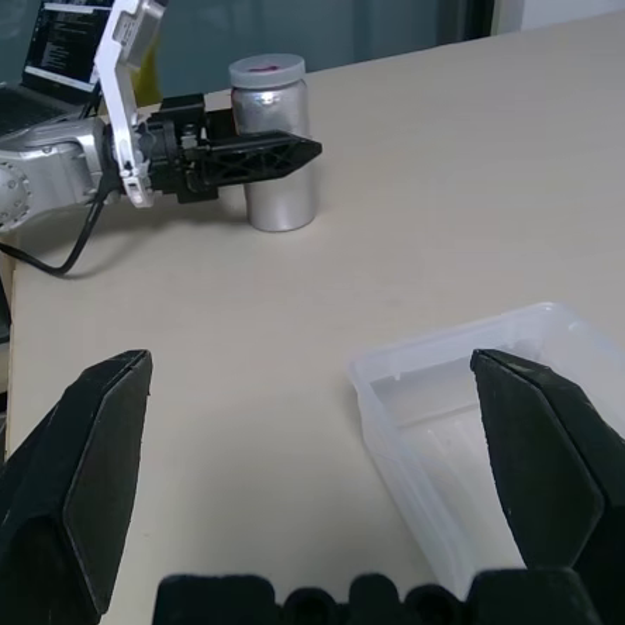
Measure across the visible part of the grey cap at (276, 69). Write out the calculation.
Actual size ~ 4.9 cm
Edges: (231, 75), (304, 67)
Size in the image = sqrt((304 - 231)**2 + (75 - 67)**2) = 73 px
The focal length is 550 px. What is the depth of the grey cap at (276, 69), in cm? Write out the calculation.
Distance = focal length * actual size / size in the image = 550 * 4.9 / 73 = 36.9 cm
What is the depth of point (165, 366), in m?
0.308
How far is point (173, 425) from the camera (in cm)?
27.0
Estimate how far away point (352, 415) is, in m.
0.260
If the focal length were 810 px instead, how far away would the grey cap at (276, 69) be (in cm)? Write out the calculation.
Distance = focal length * actual size / size in the image = 810 * 4.9 / 73 = 54.4 cm
